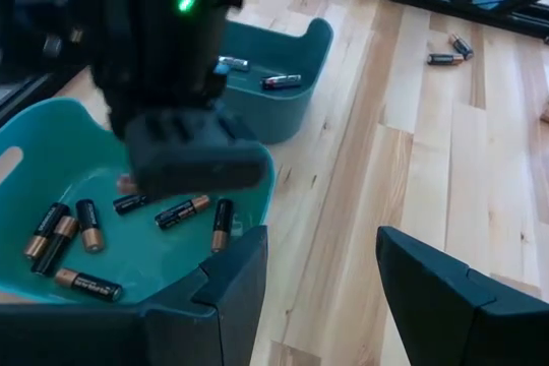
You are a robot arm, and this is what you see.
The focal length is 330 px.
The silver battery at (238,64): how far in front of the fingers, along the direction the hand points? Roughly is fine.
around 34 centimeters
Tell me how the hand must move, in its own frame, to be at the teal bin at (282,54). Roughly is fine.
3 centimeters left, then 7 centimeters up, then 34 centimeters forward
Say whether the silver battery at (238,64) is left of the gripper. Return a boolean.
true
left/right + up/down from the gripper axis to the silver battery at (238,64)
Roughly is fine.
8 centimeters left, then 6 centimeters up
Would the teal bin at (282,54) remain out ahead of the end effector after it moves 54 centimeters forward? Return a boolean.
false
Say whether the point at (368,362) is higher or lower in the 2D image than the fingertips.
lower
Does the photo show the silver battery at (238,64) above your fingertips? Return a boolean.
true
